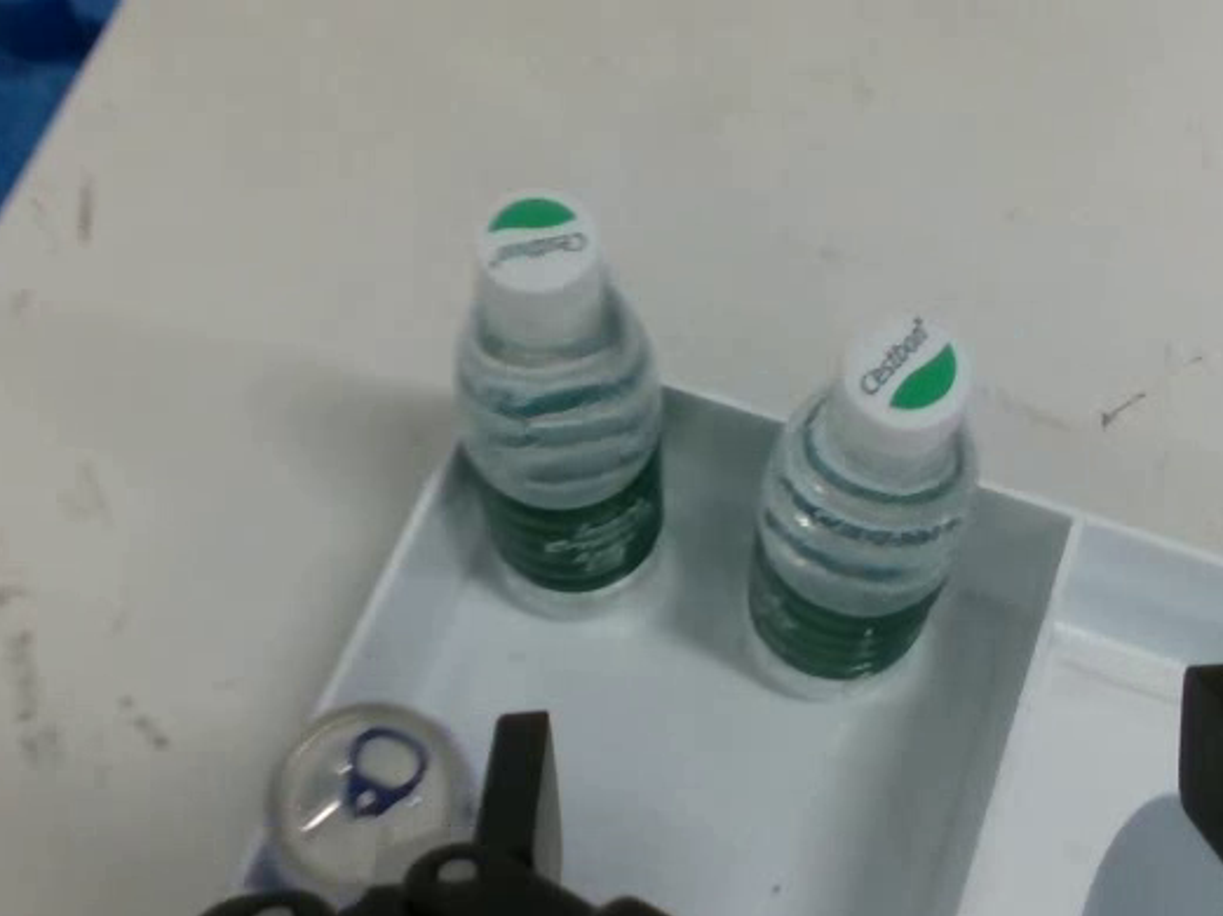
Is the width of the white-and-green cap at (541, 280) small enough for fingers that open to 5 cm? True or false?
true
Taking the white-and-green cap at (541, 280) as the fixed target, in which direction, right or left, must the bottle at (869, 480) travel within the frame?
left
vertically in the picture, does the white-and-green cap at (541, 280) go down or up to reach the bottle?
down
